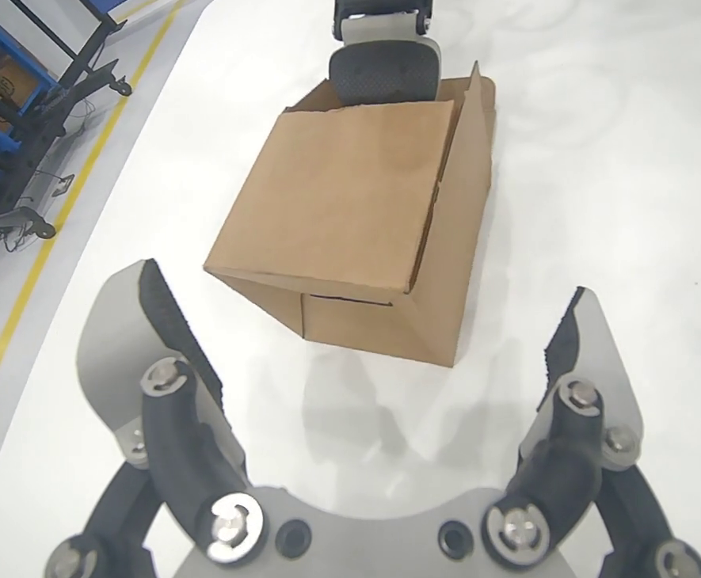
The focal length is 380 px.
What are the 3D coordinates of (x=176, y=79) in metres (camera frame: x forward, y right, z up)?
(0.423, -0.197, 0.236)

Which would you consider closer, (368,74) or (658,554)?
(658,554)

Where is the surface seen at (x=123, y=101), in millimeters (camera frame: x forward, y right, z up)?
(2148, -1294, 1062)

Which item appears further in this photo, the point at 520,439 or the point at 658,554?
the point at 520,439

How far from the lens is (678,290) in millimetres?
148

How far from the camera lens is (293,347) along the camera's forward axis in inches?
8.23

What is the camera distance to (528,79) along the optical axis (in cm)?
23.2

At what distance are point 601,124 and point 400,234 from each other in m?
0.168

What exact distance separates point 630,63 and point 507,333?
19.2 centimetres

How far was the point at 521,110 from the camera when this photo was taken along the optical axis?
22.3cm

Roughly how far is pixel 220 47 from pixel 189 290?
32.1 centimetres

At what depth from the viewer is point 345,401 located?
184 millimetres

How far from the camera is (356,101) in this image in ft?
0.645

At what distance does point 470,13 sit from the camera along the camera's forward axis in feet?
0.940

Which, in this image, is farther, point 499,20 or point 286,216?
point 499,20

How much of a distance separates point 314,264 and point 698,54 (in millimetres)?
265

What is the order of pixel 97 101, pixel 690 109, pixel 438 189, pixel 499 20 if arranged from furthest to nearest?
pixel 97 101 → pixel 499 20 → pixel 690 109 → pixel 438 189

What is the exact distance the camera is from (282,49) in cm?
36.6

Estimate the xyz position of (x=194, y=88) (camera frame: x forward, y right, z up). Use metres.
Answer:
(0.397, -0.165, 0.211)

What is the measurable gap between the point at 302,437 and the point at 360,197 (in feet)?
0.391

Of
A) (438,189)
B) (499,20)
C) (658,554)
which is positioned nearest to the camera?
(658,554)

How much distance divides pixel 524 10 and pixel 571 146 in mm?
149

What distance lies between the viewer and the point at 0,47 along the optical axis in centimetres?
222.4
